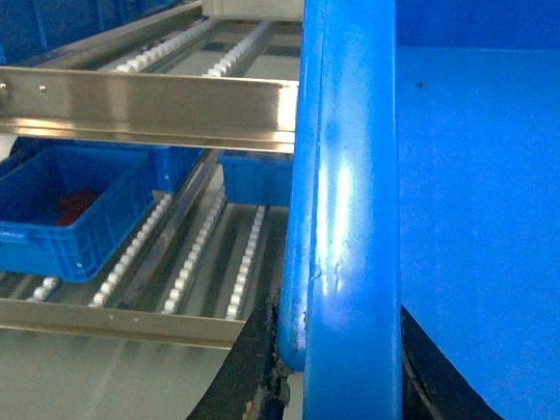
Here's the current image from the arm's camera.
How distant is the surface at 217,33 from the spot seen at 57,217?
67.2 cm
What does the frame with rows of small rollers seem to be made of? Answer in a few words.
Silvery metal
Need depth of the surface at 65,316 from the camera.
89.4 cm
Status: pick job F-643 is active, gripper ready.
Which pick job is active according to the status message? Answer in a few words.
Pick job F-643
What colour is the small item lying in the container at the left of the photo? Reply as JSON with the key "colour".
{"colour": "red"}
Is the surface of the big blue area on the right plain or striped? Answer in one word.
Plain
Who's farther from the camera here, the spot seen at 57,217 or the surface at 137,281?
the spot seen at 57,217
